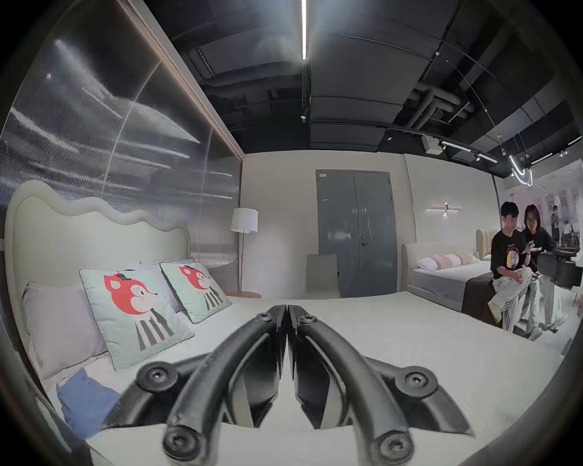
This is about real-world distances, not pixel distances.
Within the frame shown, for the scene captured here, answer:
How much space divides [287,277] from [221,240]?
48.74 inches

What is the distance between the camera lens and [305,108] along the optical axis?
6.099 ft

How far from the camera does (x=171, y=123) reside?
1.184 metres

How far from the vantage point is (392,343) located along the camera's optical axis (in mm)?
547

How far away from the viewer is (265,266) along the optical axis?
293.5 centimetres

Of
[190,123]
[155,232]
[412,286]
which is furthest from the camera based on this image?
[412,286]

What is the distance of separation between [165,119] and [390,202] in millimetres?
3480

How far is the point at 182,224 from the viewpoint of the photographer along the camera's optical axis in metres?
1.478

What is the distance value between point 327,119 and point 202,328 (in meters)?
2.843

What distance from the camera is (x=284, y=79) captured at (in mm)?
2088

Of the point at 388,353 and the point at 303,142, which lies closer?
the point at 388,353

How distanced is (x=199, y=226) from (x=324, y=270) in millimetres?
1517

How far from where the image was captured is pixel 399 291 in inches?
108.21

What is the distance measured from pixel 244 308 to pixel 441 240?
369.8cm

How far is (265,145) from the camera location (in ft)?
10.551

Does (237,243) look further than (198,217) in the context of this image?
Yes

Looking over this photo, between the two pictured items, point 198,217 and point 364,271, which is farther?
point 364,271

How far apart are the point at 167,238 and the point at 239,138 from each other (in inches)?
116.39

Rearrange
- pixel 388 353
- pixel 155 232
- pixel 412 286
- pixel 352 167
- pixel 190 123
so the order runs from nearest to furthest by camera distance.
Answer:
pixel 388 353 < pixel 155 232 < pixel 190 123 < pixel 412 286 < pixel 352 167

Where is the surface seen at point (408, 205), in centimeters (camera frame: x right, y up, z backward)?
(221.0, 52.7, -286.5)

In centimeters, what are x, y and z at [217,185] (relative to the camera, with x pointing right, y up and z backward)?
(-101.3, 65.1, -222.4)

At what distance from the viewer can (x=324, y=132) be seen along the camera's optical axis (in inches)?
102.32

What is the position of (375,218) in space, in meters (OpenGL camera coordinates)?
(1.489, 0.250, -2.899)
